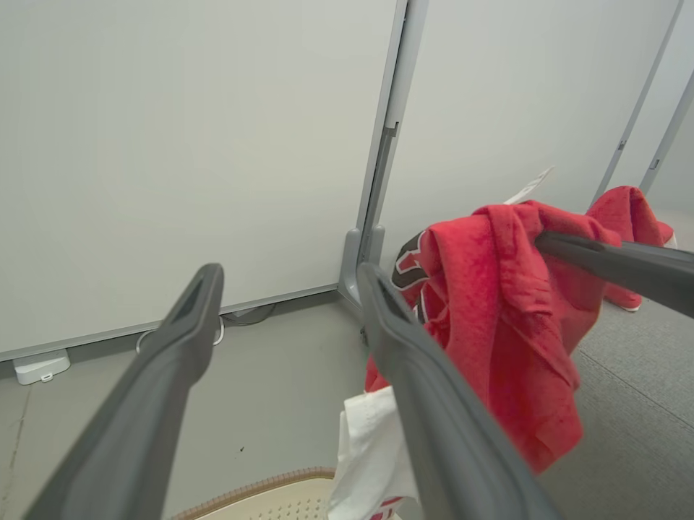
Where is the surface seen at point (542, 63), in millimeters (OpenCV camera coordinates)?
(506, -510, 947)

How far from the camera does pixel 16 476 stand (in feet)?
1.52

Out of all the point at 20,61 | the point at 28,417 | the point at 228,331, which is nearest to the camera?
the point at 20,61

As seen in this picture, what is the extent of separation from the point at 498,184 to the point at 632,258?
1.02 meters

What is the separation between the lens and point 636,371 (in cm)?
39.2

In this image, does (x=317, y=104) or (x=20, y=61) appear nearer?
(x=20, y=61)

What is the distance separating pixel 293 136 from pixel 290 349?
0.47 meters

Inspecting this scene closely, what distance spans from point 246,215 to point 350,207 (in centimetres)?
26.4

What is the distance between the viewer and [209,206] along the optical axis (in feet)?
2.15

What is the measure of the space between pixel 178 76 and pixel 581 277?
0.60m

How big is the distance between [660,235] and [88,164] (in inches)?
32.91

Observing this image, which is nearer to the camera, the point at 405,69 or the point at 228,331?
the point at 405,69

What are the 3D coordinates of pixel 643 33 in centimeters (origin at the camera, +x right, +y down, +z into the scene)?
(89.3, -68.5, 110.1)

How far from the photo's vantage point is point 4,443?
49.9 centimetres

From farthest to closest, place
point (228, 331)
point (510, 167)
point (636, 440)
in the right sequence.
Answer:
point (510, 167) → point (228, 331) → point (636, 440)

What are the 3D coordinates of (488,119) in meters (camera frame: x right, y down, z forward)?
(0.365, -0.366, 0.949)

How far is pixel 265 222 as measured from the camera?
745 millimetres

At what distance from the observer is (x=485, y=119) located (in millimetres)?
943

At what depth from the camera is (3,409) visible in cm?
54.6

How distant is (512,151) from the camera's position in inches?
41.84

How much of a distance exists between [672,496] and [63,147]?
83.8cm

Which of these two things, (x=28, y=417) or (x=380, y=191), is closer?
(x=28, y=417)

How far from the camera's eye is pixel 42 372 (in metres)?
0.61
